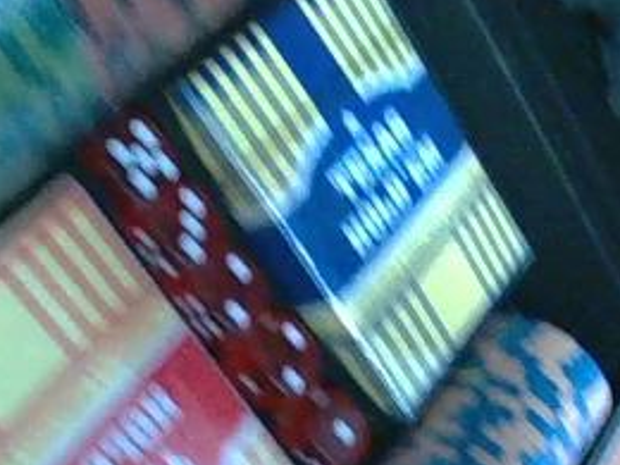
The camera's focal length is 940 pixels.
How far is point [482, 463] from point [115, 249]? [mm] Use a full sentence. The 3D distance between point [482, 463] and point [115, 249] comes to 97 mm.
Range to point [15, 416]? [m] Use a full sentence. Point [15, 416] is at a depth of 0.155 m.
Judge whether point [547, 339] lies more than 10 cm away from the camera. yep
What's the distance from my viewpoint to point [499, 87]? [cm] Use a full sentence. The distance from the camera to point [499, 87] is 24.0 cm.
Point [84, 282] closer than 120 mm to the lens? nope
